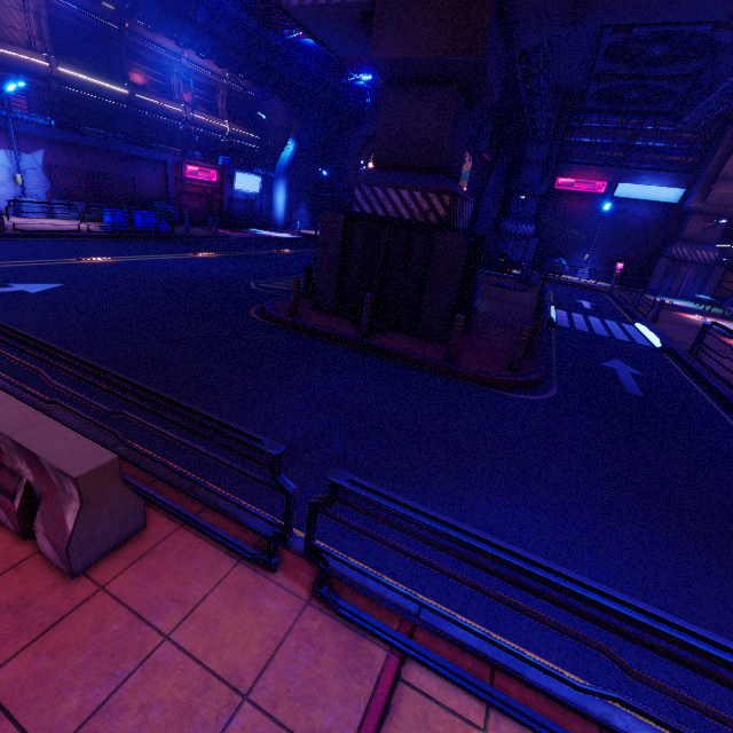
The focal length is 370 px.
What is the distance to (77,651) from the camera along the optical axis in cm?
240

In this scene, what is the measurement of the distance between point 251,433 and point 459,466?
338cm

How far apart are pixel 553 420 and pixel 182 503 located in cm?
622

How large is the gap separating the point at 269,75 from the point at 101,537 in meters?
33.1

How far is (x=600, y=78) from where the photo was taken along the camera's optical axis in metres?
21.2

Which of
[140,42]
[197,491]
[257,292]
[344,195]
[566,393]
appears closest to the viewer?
[197,491]

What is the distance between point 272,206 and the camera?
119 feet

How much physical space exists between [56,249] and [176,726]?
59.0 ft

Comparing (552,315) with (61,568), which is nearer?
(61,568)

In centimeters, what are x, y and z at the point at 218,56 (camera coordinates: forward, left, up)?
(2316, 937, 1957)

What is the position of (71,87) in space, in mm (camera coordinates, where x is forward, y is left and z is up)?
(24812, 19966, 18881)

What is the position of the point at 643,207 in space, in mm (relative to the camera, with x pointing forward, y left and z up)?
(30375, -22924, 13147)

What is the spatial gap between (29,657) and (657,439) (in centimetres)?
873

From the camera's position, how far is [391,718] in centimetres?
231

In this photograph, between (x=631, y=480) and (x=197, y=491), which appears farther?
(x=631, y=480)

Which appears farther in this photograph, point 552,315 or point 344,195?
point 344,195

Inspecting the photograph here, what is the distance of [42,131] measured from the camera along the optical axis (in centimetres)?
1984

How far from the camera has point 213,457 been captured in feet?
9.82

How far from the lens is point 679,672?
300cm

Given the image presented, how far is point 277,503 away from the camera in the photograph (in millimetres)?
4055

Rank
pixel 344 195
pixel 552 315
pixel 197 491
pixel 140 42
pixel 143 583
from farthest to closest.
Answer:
pixel 344 195
pixel 140 42
pixel 552 315
pixel 197 491
pixel 143 583

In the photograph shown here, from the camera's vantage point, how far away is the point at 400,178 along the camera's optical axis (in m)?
9.54

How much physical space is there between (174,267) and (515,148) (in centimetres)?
3105
